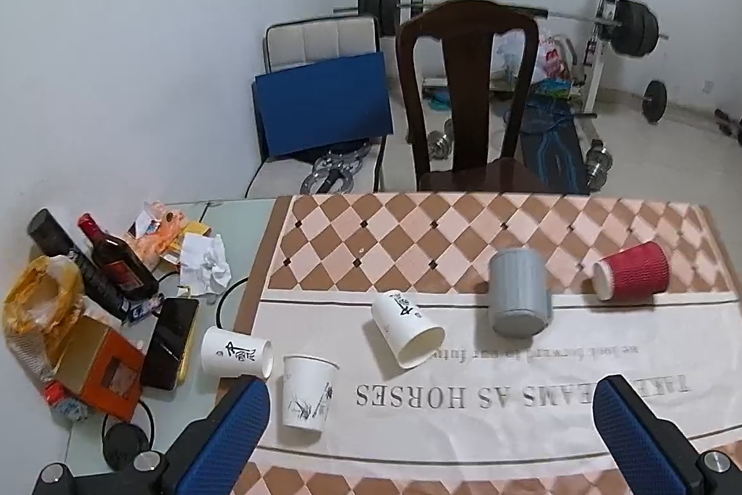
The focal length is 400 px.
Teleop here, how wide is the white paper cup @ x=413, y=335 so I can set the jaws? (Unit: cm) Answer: 5.9 cm
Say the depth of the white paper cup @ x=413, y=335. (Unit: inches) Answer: 18.5 in
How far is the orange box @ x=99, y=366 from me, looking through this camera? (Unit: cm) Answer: 38.8 cm
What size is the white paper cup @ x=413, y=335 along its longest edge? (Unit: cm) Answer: 10.2 cm
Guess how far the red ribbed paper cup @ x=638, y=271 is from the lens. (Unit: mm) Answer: 523 mm
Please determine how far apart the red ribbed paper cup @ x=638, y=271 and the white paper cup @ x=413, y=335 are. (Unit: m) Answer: 0.339 m
